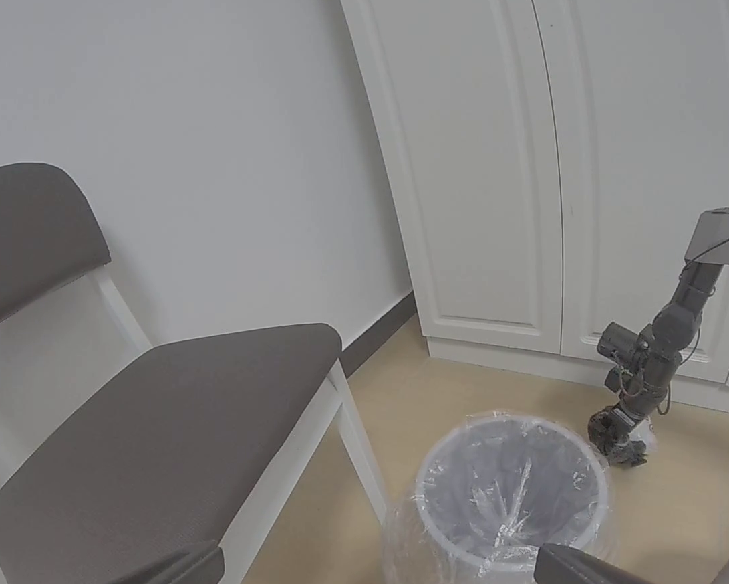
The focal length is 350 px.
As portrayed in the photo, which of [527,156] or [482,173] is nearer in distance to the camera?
[527,156]

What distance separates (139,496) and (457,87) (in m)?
0.82

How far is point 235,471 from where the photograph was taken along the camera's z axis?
21.0 centimetres

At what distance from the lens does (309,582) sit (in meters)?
0.46

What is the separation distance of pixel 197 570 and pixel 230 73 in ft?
3.09

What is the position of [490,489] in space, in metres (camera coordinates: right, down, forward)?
(0.191, 0.285, 0.437)

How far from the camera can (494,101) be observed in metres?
0.64

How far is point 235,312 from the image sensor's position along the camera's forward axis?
2.566ft

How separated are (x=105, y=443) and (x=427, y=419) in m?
0.70

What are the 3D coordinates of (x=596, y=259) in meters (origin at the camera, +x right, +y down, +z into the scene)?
(0.470, -0.088, 0.638)

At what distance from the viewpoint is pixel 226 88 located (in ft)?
2.44

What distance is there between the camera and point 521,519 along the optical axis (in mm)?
398

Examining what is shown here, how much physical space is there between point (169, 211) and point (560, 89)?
773 millimetres

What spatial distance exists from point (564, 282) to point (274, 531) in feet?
2.71

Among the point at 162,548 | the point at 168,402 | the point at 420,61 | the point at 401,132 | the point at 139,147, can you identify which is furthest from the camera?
the point at 401,132

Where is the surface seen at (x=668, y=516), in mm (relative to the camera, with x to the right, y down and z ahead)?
(544, 356, 389)

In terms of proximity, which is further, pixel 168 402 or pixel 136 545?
pixel 168 402

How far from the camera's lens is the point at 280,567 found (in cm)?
50.6

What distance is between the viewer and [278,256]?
2.884ft

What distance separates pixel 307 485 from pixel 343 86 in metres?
1.13

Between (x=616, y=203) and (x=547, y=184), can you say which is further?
(x=547, y=184)

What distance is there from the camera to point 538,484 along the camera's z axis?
40.3 cm

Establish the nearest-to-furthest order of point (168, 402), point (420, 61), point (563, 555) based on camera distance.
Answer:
point (563, 555) → point (168, 402) → point (420, 61)
